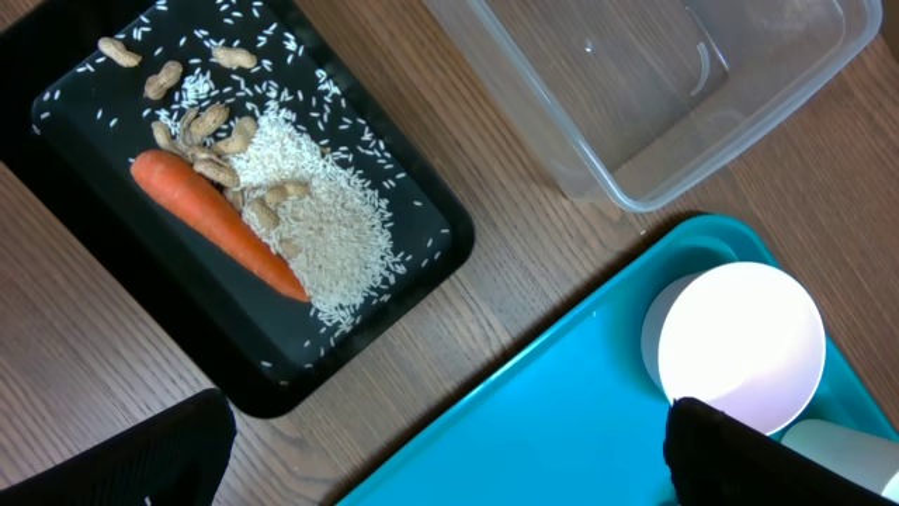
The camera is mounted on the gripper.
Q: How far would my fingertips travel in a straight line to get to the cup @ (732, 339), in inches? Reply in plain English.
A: The gap is 12.5 inches.
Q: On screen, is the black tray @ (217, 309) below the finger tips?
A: No.
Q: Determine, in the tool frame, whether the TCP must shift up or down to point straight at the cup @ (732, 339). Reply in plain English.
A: The gripper should go down.
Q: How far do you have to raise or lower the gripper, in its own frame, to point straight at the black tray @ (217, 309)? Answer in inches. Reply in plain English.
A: Go 3.9 inches down.
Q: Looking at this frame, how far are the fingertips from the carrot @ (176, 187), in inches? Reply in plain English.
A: Approximately 10.3 inches.
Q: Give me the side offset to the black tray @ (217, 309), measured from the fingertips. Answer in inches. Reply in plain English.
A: Maybe 6.3 inches to the left.
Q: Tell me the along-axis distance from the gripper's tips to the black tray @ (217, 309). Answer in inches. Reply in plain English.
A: The black tray @ (217, 309): 7.5 inches.
